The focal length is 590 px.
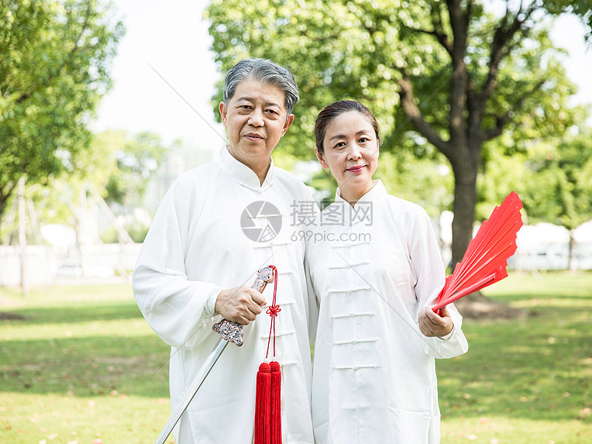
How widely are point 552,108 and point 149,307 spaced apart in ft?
38.7

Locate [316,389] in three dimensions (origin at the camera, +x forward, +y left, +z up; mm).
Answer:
(2296, -80, -651)

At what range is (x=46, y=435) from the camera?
5.08m

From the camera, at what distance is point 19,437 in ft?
16.3

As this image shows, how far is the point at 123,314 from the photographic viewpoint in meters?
14.0

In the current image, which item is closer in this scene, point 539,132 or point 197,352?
point 197,352

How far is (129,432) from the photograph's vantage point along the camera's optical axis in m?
5.10

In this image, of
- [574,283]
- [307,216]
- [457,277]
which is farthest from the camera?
[574,283]

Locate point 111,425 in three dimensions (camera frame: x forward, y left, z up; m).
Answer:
(5.35, 1.66, -1.83)

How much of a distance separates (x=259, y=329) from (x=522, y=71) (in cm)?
1253

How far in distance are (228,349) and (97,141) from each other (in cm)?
2211

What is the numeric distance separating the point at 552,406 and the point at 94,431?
4349 millimetres

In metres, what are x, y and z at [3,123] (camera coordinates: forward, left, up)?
(8.93, 4.38, 1.47)

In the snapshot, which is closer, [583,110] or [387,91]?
[387,91]

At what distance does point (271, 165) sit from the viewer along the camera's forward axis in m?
2.49

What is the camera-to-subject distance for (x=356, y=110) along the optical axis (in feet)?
7.64

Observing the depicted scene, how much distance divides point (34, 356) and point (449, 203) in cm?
2162

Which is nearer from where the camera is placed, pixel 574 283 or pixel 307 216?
pixel 307 216

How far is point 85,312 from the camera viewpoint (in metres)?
14.5

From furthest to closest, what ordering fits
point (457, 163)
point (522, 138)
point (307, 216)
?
point (522, 138) > point (457, 163) > point (307, 216)

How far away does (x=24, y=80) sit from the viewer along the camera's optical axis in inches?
348

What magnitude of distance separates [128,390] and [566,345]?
6.52 meters

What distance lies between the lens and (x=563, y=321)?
11.5 metres
